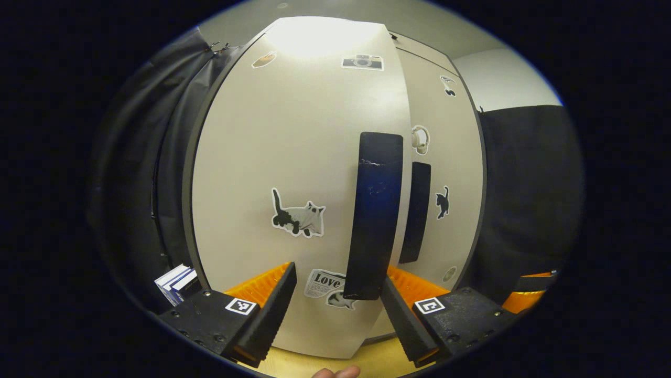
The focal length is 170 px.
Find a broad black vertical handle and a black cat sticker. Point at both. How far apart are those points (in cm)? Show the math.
Broad black vertical handle: pixel (380, 146), depth ≈ 10.7 cm
Black cat sticker: pixel (299, 221), depth ≈ 14.7 cm
Gap across the image ≈ 9.1 cm
Depth gap = 14.7 - 10.7 = 4.0 cm
Straight-line distance = √(gap across the image² + depth gap²) = √(9.1² + 4.0²) = 9.9 cm
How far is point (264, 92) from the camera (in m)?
0.146
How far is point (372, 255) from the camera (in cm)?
11.0
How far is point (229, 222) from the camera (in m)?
0.152
